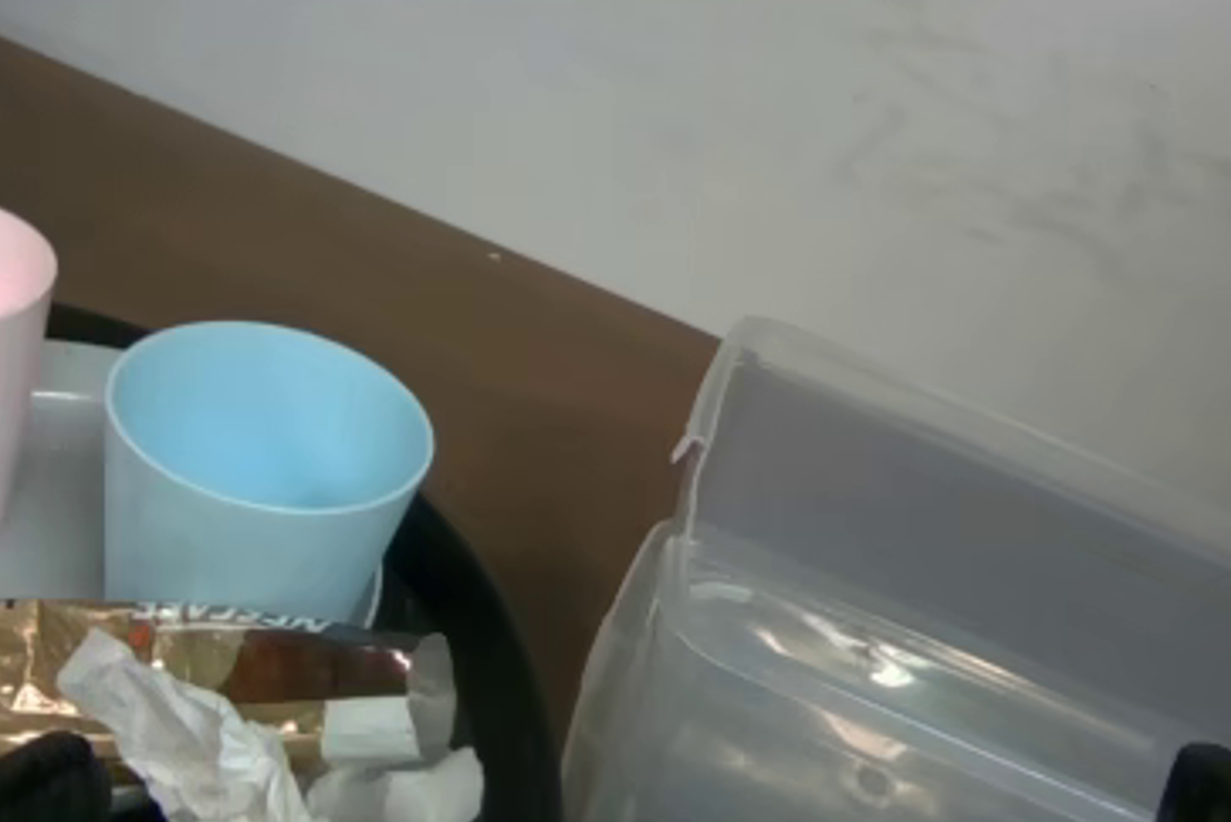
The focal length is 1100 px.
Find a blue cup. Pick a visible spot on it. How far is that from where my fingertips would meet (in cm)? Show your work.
Where the fingertips would meet: pixel (623, 795), depth ≈ 9.5 cm
Blue cup: pixel (272, 434), depth ≈ 30.5 cm
Forward = object depth − fingertip depth = 30.5 − 9.5 = 21.0 cm
Right of the fingertips ≈ -9.8 cm
Down from the fingertips ≈ -2.3 cm
Distance = √(forward² + right² + down²) = √(21.0² + (-9.8)² + (-2.3)²) = 23.3 cm
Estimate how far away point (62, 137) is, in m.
0.568
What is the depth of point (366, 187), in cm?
64.4
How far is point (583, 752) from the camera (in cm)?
31.7
